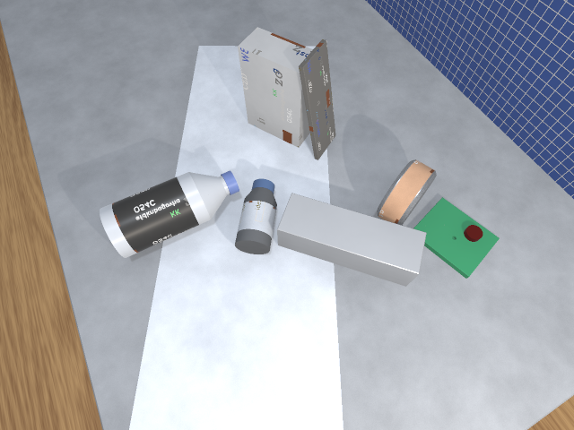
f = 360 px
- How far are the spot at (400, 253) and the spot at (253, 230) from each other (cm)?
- 17 centimeters
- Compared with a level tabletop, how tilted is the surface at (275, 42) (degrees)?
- 0 deg
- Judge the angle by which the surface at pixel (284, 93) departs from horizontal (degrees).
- 90 deg
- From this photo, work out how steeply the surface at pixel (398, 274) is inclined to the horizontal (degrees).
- 90 deg
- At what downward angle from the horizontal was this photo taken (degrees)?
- 62 deg
